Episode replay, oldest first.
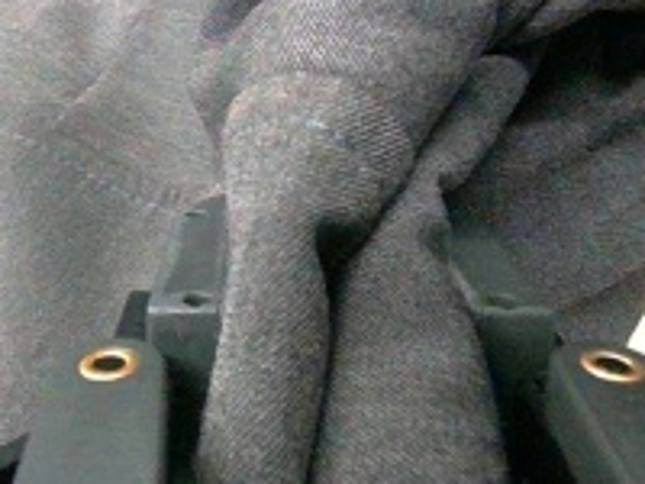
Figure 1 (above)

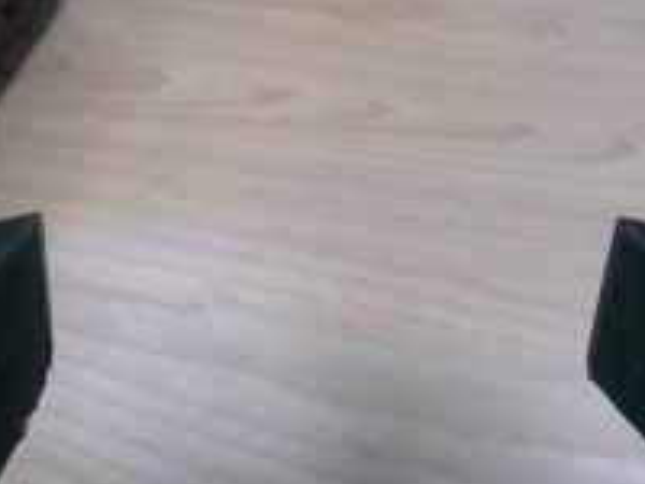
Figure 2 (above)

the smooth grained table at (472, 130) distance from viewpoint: 25 cm
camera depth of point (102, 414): 19 cm
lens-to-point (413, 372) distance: 20 cm
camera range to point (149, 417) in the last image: 19 cm
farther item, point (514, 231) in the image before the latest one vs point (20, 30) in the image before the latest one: point (20, 30) in the image before the latest one
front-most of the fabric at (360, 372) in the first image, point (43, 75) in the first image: the fabric at (360, 372) in the first image
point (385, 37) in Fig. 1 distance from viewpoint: 8 cm
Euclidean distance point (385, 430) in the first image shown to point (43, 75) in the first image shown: 10 cm
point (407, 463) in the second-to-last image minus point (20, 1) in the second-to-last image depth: -9 cm
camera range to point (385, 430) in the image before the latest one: 7 cm
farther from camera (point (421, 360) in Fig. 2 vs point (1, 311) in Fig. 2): point (421, 360) in Fig. 2
